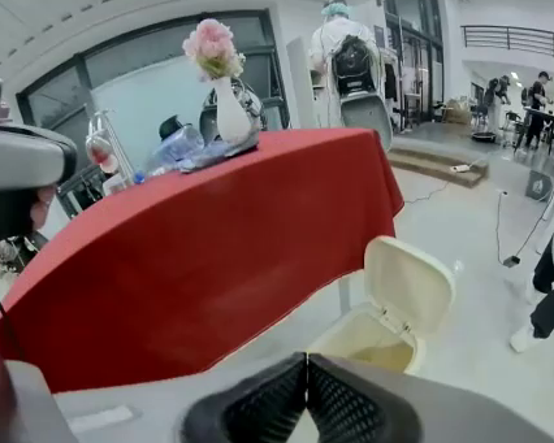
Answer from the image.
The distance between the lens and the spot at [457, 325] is 58 cm.
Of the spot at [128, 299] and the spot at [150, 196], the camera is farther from the spot at [150, 196].
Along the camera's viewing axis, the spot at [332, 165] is 29 cm out.
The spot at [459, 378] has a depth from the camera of 40 cm.
